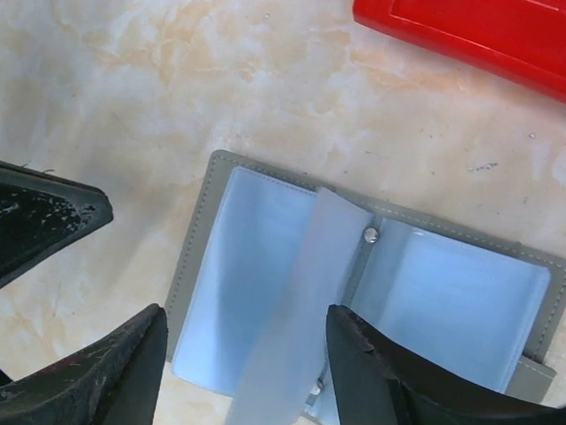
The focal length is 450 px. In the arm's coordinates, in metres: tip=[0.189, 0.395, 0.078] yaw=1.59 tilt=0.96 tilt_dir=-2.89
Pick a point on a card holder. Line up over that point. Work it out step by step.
Card holder: at (459, 292)
Spot straight below the gripper: (273, 306)
Offset right in the image ~ 0.071 m
Offset up in the image ~ 0.006 m
Image right, in the arm's axes = (cos(yaw), sin(yaw)) = (cos(1.59), sin(1.59)) = (-0.019, 1.000)
Image up, in the arm's axes = (-sin(yaw), cos(yaw)) = (-1.000, -0.019)
Move = offset right * image right + offset up * image up = 0.071 * (-0.019, 1.000) + 0.006 * (-1.000, -0.019) = (-0.007, 0.071) m
Target = tip + move = (0.189, 0.395) + (-0.007, 0.071) = (0.182, 0.466) m
Length of the move = sqrt((-0.007)**2 + 0.071**2) = 0.071 m
Lined up to begin with (within 0.02 m)? 0.071 >= 0.02, so no
